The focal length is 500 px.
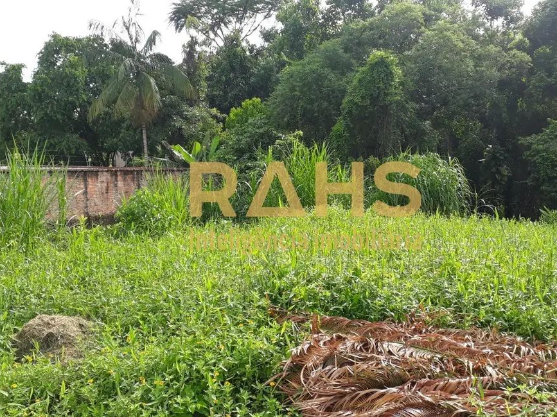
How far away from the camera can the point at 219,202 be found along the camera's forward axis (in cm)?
776

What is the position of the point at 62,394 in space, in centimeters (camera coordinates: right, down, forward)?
(-98, 85, 234)

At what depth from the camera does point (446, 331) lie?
8.54 feet

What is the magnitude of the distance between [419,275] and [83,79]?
18.8 meters

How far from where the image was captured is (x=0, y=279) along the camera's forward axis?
152 inches

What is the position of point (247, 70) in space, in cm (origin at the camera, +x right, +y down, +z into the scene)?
(-121, -538, 1961)

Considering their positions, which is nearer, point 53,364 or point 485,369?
point 485,369

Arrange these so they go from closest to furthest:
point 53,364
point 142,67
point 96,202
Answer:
1. point 53,364
2. point 96,202
3. point 142,67

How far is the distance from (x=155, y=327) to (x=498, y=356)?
1862 millimetres

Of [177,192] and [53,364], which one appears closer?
[53,364]

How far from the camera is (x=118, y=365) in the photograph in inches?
96.0

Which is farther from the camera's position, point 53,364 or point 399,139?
point 399,139

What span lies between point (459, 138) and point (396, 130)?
288 cm

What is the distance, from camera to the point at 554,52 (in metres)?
13.7

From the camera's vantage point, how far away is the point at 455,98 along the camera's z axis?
12.4 metres

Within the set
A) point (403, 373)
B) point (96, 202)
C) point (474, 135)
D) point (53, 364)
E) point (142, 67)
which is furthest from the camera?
point (142, 67)

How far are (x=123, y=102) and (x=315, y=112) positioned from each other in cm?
809

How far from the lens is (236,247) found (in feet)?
14.8

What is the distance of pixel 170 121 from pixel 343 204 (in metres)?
13.0

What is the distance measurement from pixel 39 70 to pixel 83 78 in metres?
1.75

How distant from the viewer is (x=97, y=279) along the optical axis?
12.5 feet

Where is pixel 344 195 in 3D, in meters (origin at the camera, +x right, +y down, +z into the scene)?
(0.98, -0.19, 7.38)

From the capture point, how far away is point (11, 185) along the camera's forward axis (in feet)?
17.0
